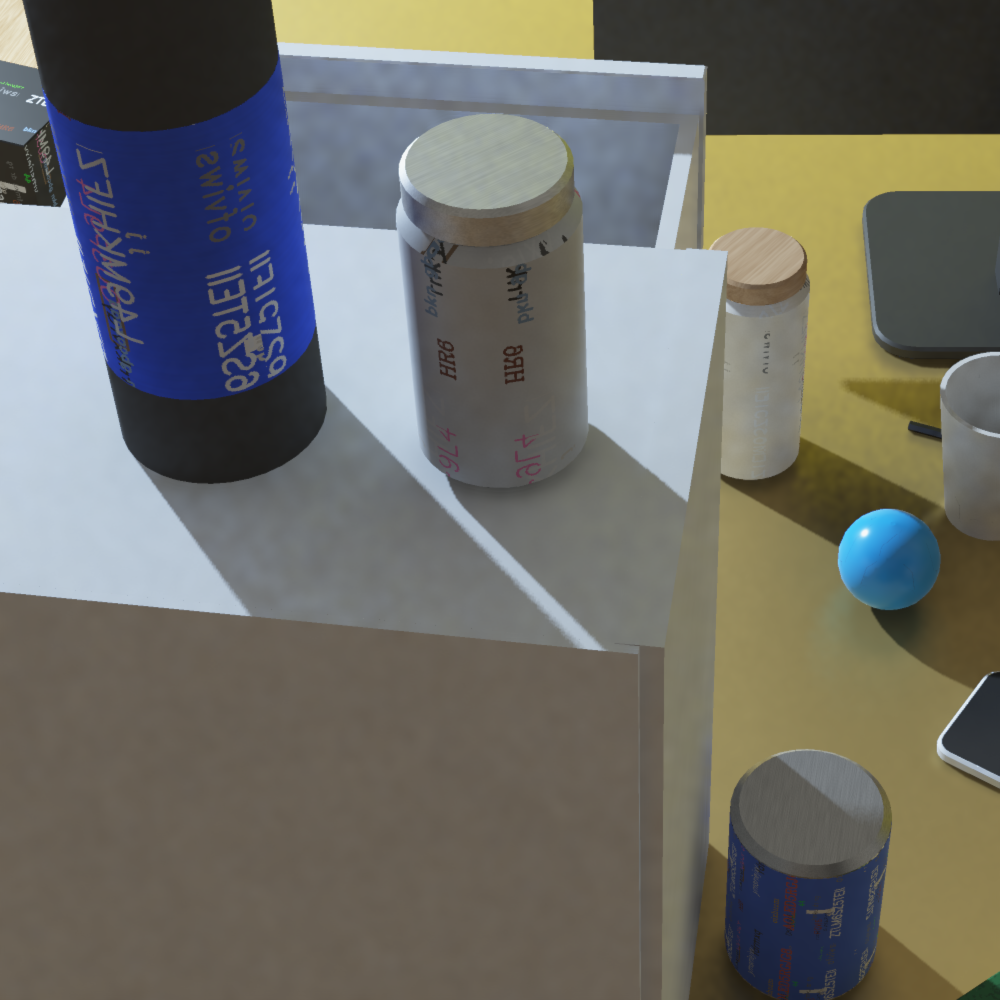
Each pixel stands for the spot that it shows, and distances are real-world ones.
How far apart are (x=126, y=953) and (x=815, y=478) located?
0.579 meters

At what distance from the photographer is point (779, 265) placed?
1213mm

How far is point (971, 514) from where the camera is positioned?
1.251 metres

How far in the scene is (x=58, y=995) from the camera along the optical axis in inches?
36.11

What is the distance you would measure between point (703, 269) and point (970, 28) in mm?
538

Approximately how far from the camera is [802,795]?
999 millimetres

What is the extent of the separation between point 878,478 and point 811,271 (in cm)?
20.3

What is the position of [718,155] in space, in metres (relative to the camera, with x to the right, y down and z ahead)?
(0.156, -0.247, 1.550)

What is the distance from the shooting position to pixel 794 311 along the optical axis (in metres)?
1.219

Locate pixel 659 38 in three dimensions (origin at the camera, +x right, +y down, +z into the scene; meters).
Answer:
(0.097, -0.281, 1.320)

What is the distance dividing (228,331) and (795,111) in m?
0.709

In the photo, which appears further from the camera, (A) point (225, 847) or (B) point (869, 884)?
(B) point (869, 884)

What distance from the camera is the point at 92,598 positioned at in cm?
73.2

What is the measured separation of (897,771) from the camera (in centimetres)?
114.5

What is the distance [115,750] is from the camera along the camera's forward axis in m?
0.788

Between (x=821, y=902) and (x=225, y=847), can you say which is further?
(x=821, y=902)

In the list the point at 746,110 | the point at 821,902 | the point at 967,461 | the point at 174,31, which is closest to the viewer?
the point at 174,31
